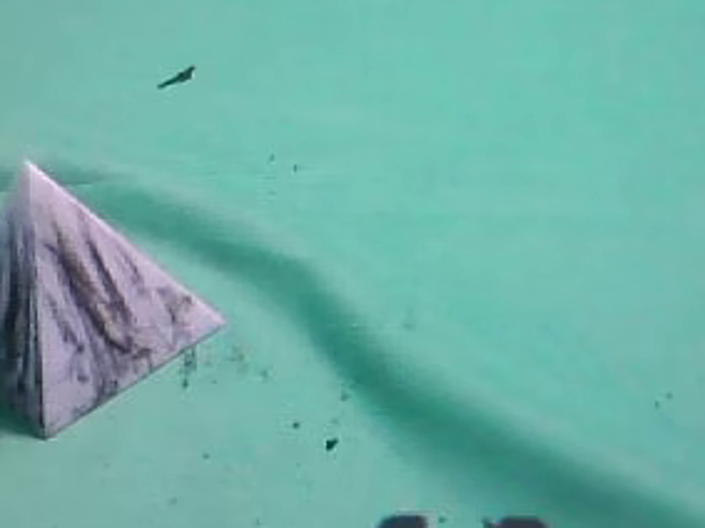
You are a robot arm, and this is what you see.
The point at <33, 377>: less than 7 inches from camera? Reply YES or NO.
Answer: NO
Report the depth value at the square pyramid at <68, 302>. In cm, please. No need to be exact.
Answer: It's about 34 centimeters away.
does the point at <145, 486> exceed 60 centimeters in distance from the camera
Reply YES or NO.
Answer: NO
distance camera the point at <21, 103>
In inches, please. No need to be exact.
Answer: It's about 19 inches away.
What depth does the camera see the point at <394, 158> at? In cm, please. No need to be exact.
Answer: The camera is 42 centimeters from the point at <394, 158>.
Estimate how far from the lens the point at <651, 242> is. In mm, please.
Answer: 370 millimeters.
